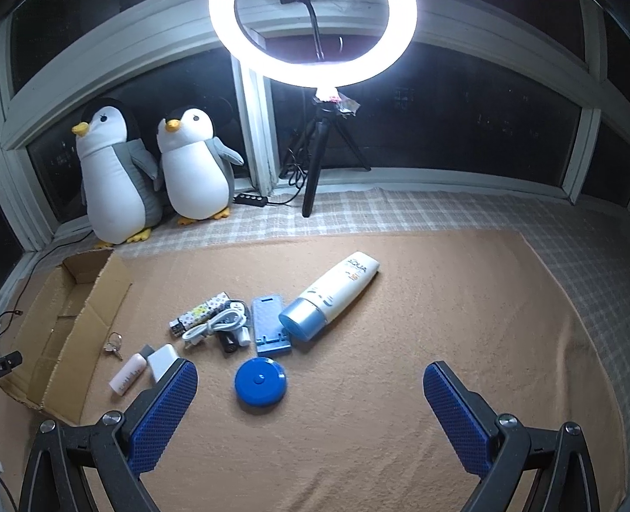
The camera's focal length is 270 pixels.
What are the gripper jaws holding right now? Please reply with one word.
Nothing

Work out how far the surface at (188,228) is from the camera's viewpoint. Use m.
0.452

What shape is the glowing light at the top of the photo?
It is shaped like a ring.

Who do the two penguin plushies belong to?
The photo can't tell me who owns them.

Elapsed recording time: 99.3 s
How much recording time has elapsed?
99.3 seconds

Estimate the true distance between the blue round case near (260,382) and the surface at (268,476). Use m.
0.088

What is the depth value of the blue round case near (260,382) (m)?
0.221

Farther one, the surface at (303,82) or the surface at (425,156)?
surface at (425,156)

